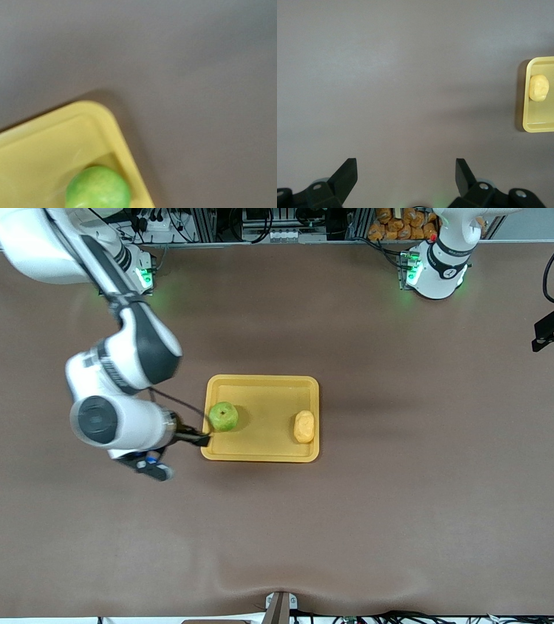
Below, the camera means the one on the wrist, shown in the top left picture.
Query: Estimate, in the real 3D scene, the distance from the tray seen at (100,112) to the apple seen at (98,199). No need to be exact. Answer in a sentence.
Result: The estimated distance from the apple seen at (98,199) to the tray seen at (100,112) is 10 cm.
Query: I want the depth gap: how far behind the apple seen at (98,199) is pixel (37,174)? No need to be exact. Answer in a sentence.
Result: The camera's distance to pixel (37,174) is greater than its distance to the apple seen at (98,199) by 6 cm.
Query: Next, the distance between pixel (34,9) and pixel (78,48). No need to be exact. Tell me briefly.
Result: Straight-line distance, pixel (34,9) to pixel (78,48): 6 cm.
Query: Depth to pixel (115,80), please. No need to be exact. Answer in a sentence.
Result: Pixel (115,80) lies at roughly 34 cm from the camera.
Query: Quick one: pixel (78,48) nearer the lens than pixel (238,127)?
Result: yes
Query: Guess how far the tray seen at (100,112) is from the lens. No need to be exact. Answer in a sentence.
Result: The photo places the tray seen at (100,112) at a depth of 32 cm.
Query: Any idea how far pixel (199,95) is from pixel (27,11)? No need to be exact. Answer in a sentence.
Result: The 3D distance between pixel (199,95) and pixel (27,11) comes to 22 cm.
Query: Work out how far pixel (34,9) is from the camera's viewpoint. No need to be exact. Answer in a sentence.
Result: The camera is separated from pixel (34,9) by 31 cm.
